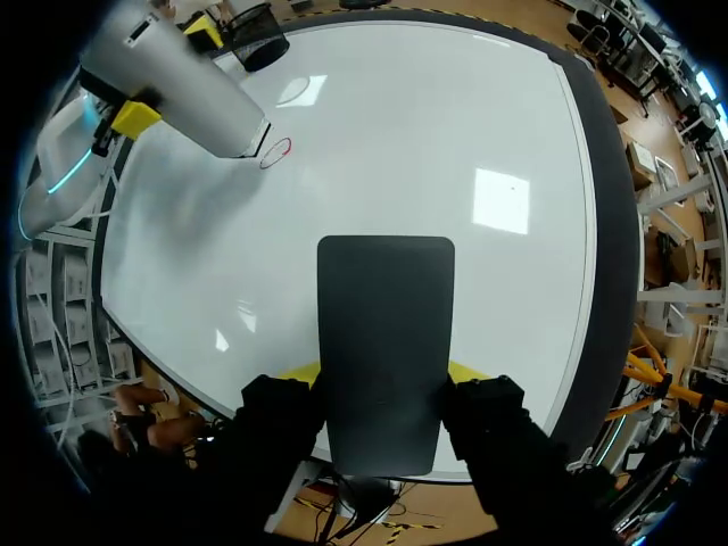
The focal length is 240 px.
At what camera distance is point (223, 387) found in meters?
0.214

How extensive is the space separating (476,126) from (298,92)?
8.18 inches

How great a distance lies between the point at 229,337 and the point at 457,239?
0.246 metres

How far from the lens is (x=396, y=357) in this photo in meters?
0.084

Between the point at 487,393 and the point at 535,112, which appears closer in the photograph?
the point at 487,393

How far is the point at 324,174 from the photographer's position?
8.11 inches

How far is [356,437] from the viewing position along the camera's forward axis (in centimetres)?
8.5

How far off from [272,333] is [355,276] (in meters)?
0.165

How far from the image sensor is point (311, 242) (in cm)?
20.5

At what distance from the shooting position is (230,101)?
0.110 metres

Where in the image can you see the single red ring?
[276, 152]

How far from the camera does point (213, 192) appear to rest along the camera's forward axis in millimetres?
224

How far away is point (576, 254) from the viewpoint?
17.3 centimetres

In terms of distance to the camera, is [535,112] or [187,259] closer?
[535,112]

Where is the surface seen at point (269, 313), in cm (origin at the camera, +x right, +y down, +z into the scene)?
(-10.3, 3.8, 20.8)

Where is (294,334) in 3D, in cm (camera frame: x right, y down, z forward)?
(-7.7, 5.6, 20.4)

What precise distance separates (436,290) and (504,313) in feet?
0.438

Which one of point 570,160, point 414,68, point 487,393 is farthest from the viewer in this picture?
point 414,68
